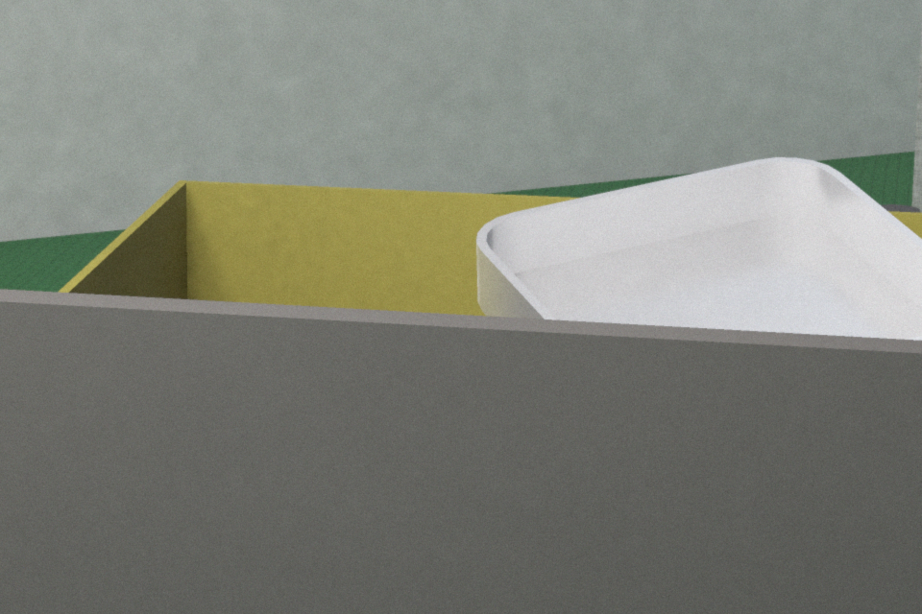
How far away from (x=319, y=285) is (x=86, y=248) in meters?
3.240

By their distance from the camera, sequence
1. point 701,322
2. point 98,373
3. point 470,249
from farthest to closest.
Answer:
point 470,249 > point 701,322 > point 98,373

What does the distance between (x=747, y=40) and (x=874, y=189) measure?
1.263 ft

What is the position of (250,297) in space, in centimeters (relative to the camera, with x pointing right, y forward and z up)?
(-13.5, 190.9, 0.6)

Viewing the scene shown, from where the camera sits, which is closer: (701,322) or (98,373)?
(98,373)

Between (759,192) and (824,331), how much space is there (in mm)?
143

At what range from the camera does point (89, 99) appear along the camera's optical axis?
5.147 metres

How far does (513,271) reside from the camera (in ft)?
5.665

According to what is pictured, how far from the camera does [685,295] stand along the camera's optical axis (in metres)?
1.699

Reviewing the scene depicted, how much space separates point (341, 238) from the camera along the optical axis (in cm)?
189.0

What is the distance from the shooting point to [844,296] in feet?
5.549

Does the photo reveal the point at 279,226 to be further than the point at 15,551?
Yes

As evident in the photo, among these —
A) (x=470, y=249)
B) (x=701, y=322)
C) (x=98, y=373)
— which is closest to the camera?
(x=98, y=373)

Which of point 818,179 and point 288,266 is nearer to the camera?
point 818,179

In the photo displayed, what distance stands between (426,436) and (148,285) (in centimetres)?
60.4

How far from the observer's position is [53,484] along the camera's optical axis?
1.267 meters

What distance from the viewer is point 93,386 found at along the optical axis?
1.253 meters

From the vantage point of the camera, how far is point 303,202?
1888 millimetres

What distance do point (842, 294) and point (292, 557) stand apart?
536 millimetres

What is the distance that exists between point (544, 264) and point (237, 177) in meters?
3.610

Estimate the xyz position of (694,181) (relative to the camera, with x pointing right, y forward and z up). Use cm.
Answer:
(13.7, 175.0, 7.4)

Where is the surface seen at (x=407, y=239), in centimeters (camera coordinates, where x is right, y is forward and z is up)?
(-3.4, 188.5, 4.3)

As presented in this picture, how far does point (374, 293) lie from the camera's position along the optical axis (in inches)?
74.67
